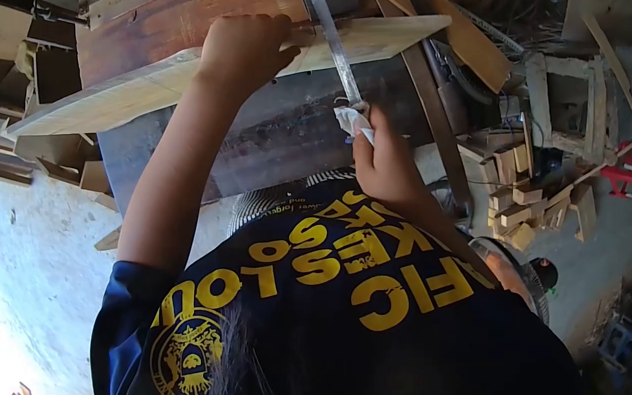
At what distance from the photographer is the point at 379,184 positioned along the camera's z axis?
31.0 cm

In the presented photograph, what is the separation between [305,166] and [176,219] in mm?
356

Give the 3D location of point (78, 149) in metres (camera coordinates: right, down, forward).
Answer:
(-0.796, -0.136, 0.801)

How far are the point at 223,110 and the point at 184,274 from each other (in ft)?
0.501

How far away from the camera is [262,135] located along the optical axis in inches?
22.87

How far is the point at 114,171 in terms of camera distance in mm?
579

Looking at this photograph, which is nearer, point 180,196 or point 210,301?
point 210,301

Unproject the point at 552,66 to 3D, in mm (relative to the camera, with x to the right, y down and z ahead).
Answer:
(1225, -628, 1133)

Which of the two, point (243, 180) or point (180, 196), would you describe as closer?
point (180, 196)

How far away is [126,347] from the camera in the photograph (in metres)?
0.202

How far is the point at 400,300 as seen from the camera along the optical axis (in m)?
0.203

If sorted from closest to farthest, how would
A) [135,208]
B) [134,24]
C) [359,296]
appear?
[359,296] → [135,208] → [134,24]

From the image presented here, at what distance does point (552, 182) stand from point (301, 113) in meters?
1.773

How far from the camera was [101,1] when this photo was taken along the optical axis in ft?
1.437

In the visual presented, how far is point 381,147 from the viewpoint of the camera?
1.015 feet

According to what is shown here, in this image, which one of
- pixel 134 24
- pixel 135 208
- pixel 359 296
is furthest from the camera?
pixel 134 24

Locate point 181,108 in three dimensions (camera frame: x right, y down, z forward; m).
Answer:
(-0.121, -0.077, 0.251)

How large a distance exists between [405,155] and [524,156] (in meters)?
1.470

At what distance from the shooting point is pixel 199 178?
27.9 centimetres

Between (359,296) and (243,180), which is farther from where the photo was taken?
(243,180)

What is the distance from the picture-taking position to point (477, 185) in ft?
4.904

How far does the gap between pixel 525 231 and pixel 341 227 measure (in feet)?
5.063

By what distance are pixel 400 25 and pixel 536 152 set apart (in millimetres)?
1533
